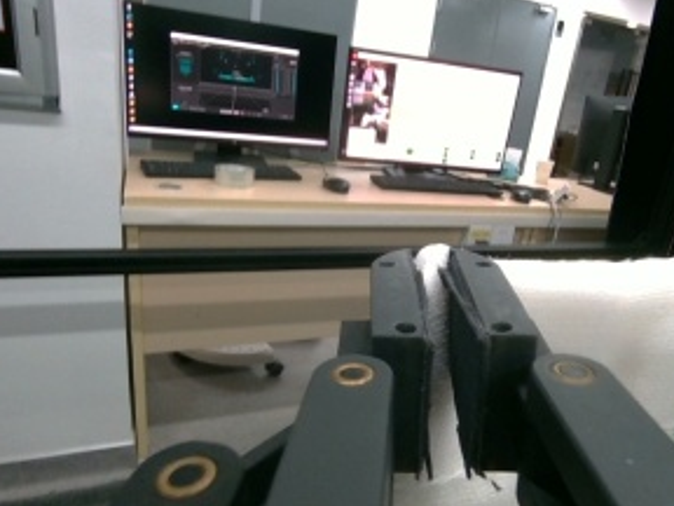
The distance between the lens and the point at [22, 242] is 111.9 cm.
The distance between the lens and the point at [532, 486] is 6.9 cm.
The distance between the lens and the point at [630, 329] is 11.8 cm.
The distance between the lens and the point at [3, 223] is 109.6 cm.
